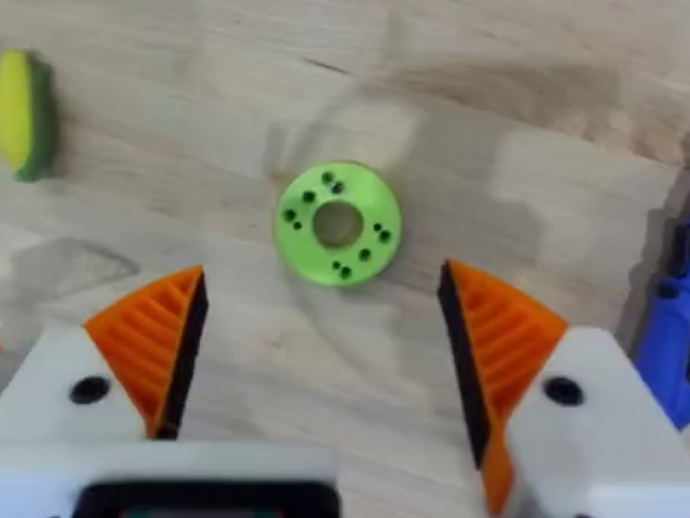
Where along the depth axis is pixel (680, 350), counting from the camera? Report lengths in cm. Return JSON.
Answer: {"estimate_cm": 36.1}
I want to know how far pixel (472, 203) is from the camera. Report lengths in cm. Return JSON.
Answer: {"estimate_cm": 38.7}
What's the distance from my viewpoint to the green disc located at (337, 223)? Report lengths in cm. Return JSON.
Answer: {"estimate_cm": 39.3}
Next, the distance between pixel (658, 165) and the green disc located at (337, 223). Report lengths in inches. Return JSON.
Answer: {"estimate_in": 8.8}
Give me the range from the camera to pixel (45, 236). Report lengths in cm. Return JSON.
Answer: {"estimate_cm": 40.5}
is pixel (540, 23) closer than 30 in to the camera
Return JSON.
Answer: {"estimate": true}
